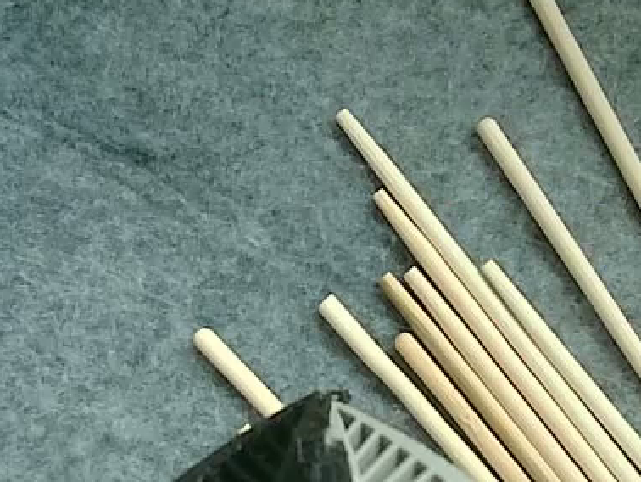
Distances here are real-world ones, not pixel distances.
Question: Work out how far pixel (436,12) is from pixel (204,311).
Answer: 104 mm

Question: Give an estimate of the distance between pixel (363,100) and pixel (582,389).
Answer: 97 mm

Question: Report the point-to-point distance between pixel (472,119) and pixel (402,399).
Answer: 79 mm

Question: Work out how far pixel (436,12) is from the camera's viewpoint.
Answer: 218 mm

Question: distance camera pixel (472,119)
Answer: 213 mm

Question: From where this photo was taken, how far away is pixel (582,389)?
Answer: 197 mm

Question: Find the distance between pixel (204,311) and the camera.
Answer: 200 mm

